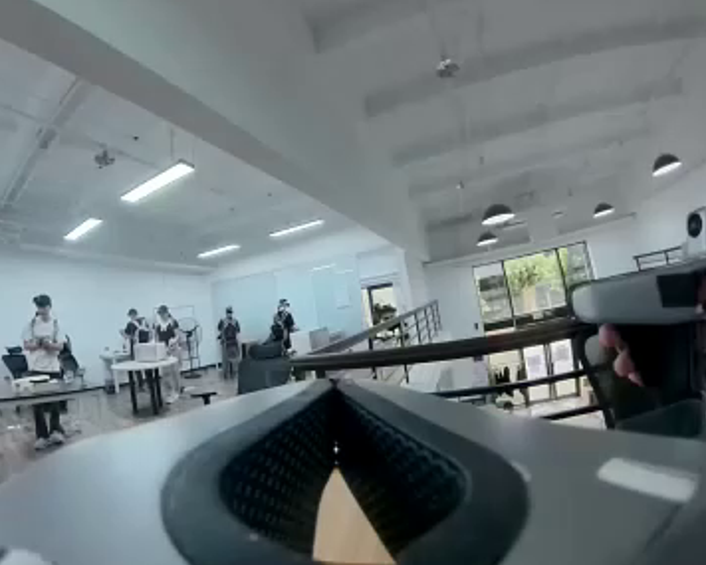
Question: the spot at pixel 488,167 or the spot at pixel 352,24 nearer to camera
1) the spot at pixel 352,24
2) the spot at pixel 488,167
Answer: 1)

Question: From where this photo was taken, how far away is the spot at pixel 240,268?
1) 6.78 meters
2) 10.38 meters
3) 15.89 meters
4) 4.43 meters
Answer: 1)

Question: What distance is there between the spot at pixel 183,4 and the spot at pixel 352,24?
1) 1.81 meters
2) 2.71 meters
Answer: 1)

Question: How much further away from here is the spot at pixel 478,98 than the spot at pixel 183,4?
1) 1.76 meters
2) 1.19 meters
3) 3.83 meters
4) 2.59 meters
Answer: 4)

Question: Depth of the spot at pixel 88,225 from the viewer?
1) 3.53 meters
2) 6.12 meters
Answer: 1)

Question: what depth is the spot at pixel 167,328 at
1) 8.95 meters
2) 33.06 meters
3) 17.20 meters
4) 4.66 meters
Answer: 4)

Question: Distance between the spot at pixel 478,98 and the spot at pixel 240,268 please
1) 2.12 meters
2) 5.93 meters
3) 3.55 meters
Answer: 2)

